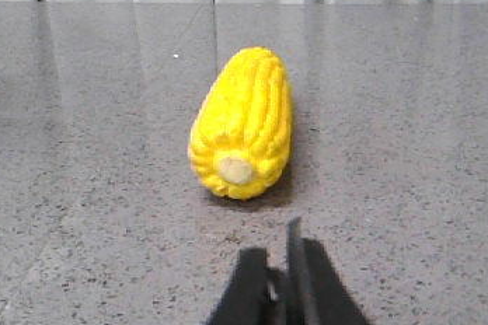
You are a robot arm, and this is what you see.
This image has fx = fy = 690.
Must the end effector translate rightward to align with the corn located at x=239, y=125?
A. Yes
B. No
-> B. No
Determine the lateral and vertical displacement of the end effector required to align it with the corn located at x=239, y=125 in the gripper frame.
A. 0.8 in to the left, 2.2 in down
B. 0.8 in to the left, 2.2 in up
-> A. 0.8 in to the left, 2.2 in down
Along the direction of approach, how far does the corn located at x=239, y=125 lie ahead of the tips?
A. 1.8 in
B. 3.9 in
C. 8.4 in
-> C. 8.4 in
